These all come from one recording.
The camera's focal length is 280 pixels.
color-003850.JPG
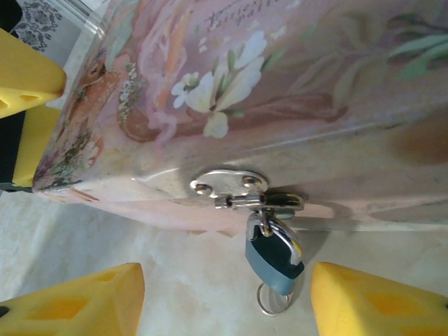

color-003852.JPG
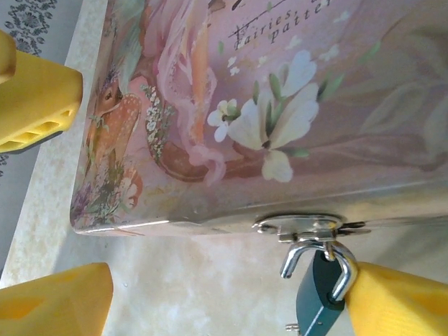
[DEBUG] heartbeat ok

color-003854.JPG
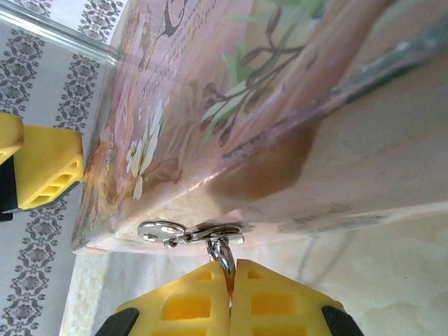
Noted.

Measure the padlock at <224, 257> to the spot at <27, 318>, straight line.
29.1 in.
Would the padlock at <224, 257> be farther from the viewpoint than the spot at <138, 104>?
No.
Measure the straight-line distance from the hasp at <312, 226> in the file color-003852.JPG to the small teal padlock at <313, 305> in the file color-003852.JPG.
1.4 in.
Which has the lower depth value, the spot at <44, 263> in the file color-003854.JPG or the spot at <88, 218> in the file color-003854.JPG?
The spot at <88, 218> in the file color-003854.JPG.
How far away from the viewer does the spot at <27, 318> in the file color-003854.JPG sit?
24.1 in.
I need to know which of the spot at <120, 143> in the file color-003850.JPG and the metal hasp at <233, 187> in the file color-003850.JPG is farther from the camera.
The spot at <120, 143> in the file color-003850.JPG.
